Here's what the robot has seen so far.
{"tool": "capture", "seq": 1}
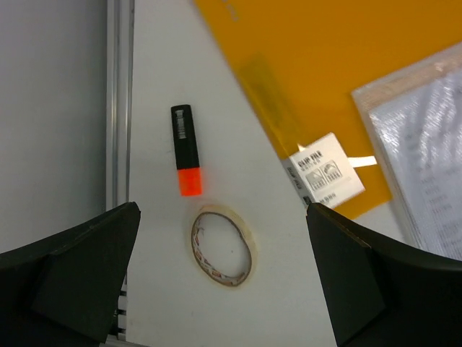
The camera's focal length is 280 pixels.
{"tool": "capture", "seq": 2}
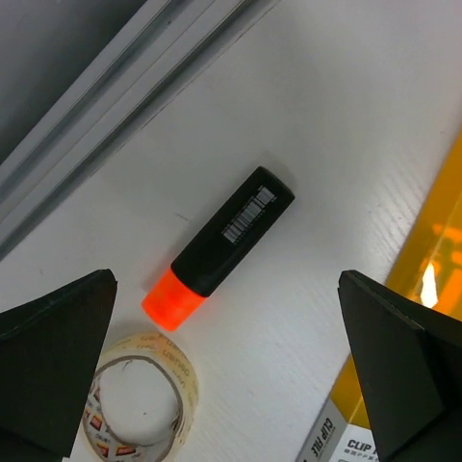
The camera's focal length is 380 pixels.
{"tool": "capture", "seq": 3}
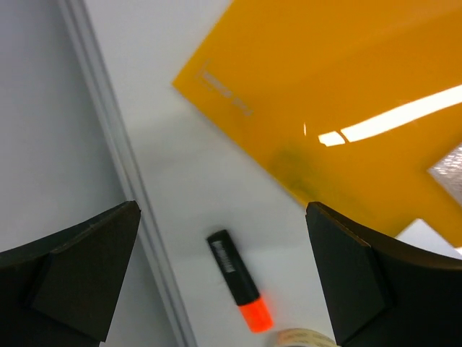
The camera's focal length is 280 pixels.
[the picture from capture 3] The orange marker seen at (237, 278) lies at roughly 0.266 m from the camera.
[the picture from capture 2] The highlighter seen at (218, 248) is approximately 0.026 m in width.
